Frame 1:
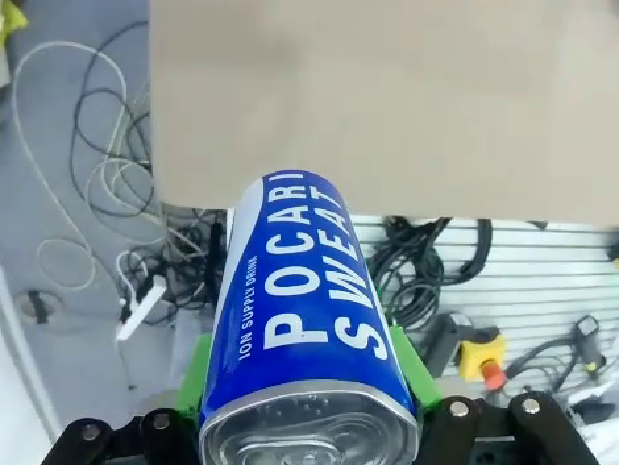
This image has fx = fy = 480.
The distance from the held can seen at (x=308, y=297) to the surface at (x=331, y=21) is 0.339 m.
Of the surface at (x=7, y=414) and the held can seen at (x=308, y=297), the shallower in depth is the held can seen at (x=308, y=297).
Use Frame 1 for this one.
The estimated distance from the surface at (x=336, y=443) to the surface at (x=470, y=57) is 0.412 m.
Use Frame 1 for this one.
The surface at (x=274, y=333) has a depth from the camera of 0.108 m.
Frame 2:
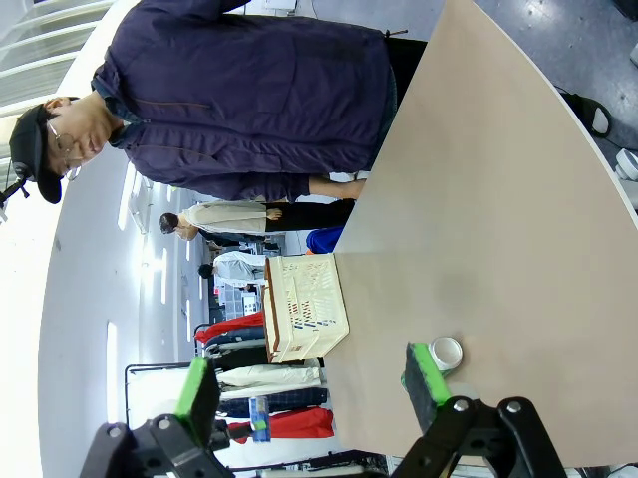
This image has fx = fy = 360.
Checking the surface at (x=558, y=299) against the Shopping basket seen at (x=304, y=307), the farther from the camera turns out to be the Shopping basket seen at (x=304, y=307).
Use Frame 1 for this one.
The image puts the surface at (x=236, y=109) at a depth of 0.423 m.
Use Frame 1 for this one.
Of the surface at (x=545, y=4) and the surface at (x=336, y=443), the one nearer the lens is the surface at (x=336, y=443).
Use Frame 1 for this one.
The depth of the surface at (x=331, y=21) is 0.390 m.
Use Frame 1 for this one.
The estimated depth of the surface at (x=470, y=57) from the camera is 0.419 m.
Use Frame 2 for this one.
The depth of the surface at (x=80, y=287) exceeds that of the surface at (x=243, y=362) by 0.554 m.
